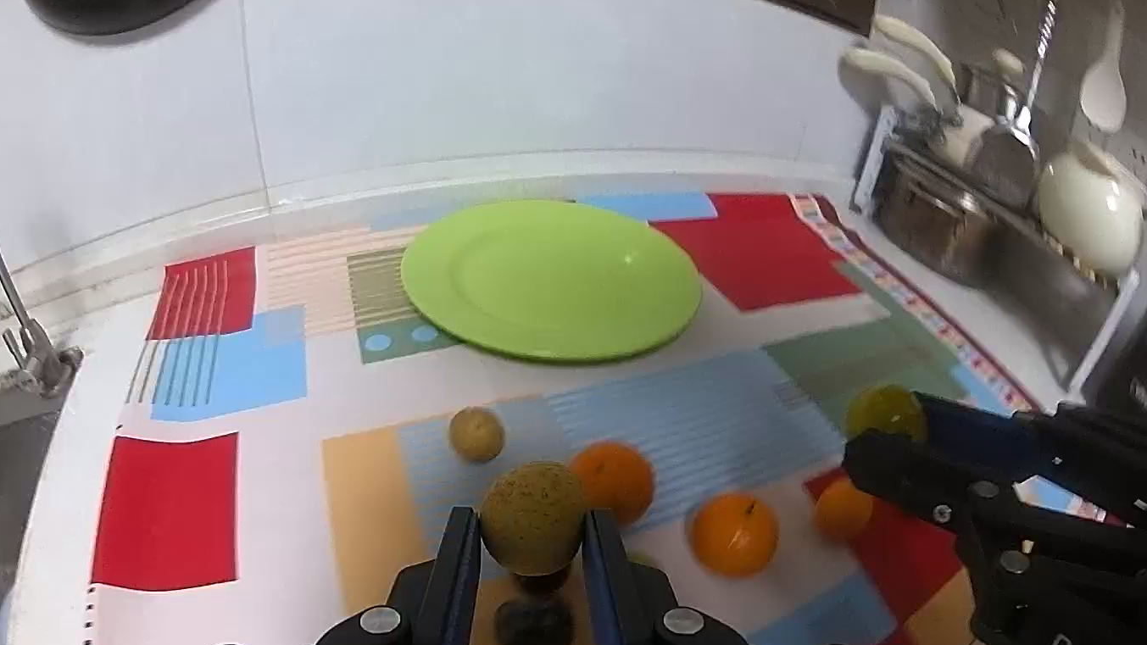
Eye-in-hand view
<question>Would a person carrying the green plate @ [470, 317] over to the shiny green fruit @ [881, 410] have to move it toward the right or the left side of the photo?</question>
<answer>right</answer>
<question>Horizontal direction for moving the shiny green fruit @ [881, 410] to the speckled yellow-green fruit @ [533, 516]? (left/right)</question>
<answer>left</answer>
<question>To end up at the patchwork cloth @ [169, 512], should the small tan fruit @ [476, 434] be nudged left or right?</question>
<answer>left</answer>
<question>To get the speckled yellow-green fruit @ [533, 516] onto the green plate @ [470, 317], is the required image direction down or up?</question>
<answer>up</answer>
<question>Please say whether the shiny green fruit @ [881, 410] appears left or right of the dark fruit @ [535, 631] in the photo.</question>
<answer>right</answer>
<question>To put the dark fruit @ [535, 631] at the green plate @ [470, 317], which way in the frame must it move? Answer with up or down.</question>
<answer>up</answer>
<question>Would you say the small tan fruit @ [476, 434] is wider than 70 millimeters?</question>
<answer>nope</answer>
